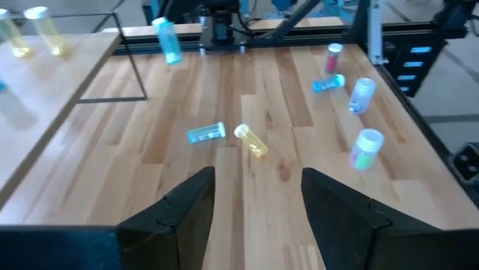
gap fingertips the white cap at pixel column 370, row 139 (mm): 283
sideways offset of the yellow bottle at pixel column 243, row 132 from fingertips (mm): left by 7
